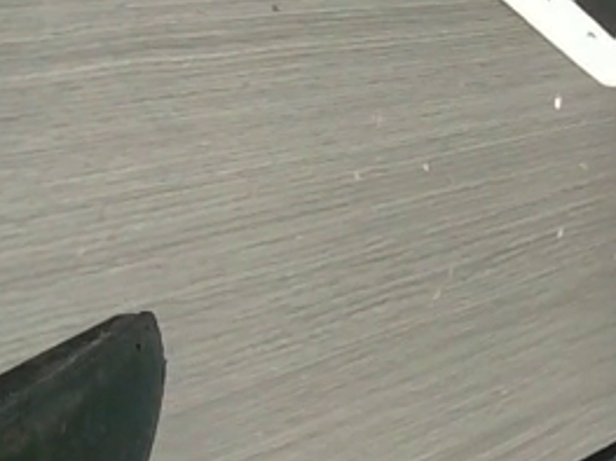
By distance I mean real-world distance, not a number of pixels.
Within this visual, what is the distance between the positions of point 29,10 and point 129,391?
18.9 cm

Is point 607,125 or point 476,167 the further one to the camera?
point 607,125

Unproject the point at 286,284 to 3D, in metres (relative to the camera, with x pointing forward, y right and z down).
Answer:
(0.377, -0.006, 0.020)

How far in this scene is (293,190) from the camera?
0.37 metres

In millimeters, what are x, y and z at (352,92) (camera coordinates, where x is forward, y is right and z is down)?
(374, 17, -51)

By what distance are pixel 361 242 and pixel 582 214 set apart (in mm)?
133

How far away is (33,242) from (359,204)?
0.404 feet

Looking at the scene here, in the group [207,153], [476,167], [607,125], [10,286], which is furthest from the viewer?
[607,125]

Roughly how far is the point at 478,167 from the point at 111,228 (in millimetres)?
163

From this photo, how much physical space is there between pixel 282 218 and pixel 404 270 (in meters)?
0.07

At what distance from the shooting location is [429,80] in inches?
15.54

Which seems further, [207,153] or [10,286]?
[207,153]

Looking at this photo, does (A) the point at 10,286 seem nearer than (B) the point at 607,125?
Yes

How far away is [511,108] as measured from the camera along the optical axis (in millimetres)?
426

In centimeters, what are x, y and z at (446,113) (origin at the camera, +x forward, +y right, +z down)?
(40.4, 5.6, -4.7)

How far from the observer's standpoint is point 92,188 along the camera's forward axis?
0.33 meters

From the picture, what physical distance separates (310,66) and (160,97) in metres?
0.06

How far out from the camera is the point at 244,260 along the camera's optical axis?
363 millimetres

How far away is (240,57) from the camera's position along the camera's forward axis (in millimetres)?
344

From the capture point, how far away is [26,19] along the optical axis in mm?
301

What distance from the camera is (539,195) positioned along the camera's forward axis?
44.9 centimetres

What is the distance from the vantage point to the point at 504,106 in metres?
0.42

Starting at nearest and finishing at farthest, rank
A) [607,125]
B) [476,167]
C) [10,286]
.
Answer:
[10,286] → [476,167] → [607,125]
